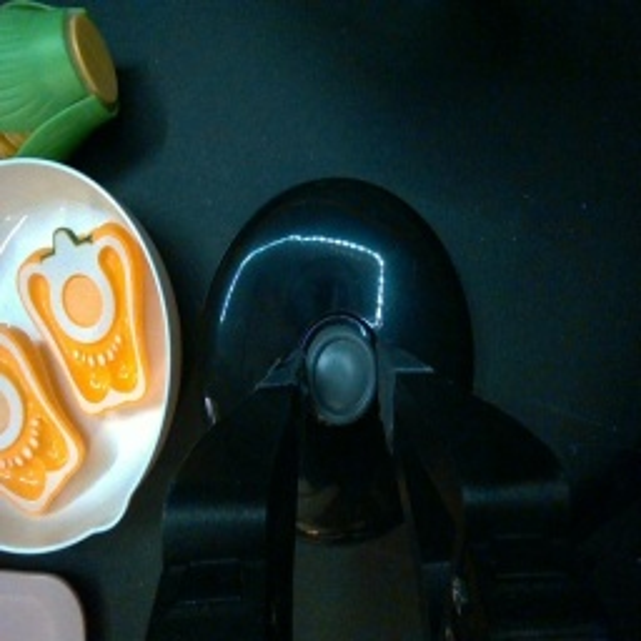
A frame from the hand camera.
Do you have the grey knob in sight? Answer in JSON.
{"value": true}
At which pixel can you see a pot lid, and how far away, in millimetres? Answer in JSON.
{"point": [326, 289], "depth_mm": 155}
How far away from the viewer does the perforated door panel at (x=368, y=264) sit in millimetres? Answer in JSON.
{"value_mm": null}
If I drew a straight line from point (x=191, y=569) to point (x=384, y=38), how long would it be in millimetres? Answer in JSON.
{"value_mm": 177}
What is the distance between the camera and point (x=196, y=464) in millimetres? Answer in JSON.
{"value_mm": 78}
